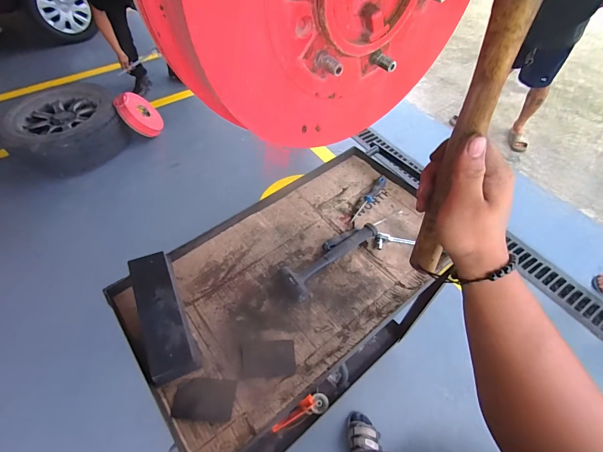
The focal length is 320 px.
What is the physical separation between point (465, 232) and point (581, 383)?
0.543ft

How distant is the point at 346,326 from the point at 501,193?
51.4 centimetres

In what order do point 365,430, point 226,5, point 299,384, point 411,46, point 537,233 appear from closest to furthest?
1. point 226,5
2. point 411,46
3. point 299,384
4. point 365,430
5. point 537,233

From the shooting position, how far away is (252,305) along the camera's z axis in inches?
29.47

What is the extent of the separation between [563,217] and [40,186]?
10.215ft

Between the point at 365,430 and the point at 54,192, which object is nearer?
the point at 365,430

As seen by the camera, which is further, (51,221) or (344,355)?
(51,221)

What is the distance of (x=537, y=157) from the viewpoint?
216.5 cm

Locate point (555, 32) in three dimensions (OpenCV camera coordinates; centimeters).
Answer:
(140.4, -107.2, 177.5)

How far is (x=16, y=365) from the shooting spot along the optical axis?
208.3 cm

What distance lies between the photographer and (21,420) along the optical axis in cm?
204.1

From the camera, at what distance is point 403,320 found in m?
1.364

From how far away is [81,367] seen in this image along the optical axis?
7.577ft

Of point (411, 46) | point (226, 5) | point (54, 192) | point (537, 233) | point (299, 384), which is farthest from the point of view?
point (54, 192)

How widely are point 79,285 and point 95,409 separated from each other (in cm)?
89.2

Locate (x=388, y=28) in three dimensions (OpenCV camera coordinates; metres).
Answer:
(0.082, -0.186, 0.302)

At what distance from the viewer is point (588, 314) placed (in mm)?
1546

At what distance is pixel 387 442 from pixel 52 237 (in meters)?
2.392

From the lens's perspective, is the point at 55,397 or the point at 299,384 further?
the point at 55,397

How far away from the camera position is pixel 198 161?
2.375 metres

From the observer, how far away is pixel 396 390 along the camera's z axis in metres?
1.353

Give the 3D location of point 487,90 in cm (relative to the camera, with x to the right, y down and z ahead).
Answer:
(13.7, -10.0, 23.7)

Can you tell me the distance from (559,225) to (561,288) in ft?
1.122
